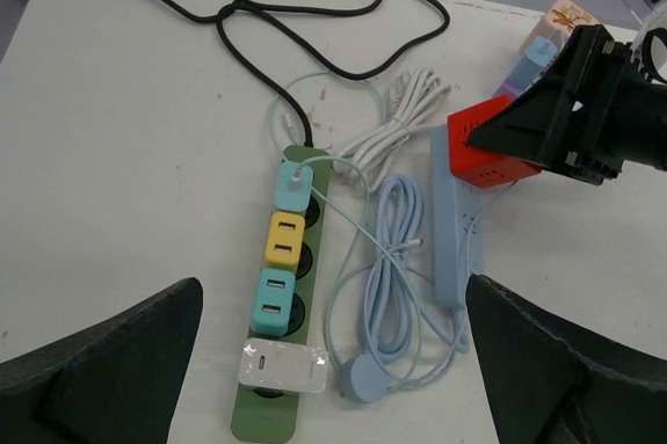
**Question:** is the yellow plug left or right of the red cube adapter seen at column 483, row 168 in this picture?
**Answer:** Left.

**Question:** Please say whether the green power strip appears left or right of the red cube adapter in the photo.
**Answer:** Left.

**Question:** with the green power strip as reference, is the red cube adapter up or down in the image
**Answer:** Up.

**Question:** Is 0.3 m forward too far, in the sense that the gripper's fingertips would go past the red cube adapter?
**Answer:** Yes.

